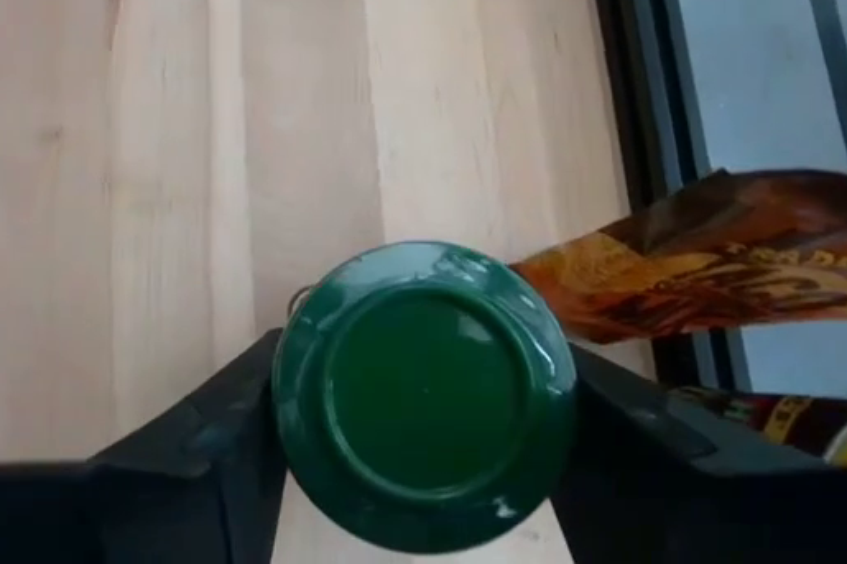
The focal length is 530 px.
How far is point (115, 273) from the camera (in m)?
0.17
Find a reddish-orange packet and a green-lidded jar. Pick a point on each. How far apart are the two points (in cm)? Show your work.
Reddish-orange packet: pixel (745, 252), depth: about 10.2 cm
Green-lidded jar: pixel (423, 377), depth: about 7.4 cm
Gap in the image plane: about 6.9 cm
Depth gap = 10.2 - 7.4 = 2.8 cm
Distance = sqrt(gap in the image plane^2 + depth gap^2) = sqrt(6.9^2 + 2.8^2) = 7.4 cm
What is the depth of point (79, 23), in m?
0.18
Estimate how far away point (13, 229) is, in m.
0.17
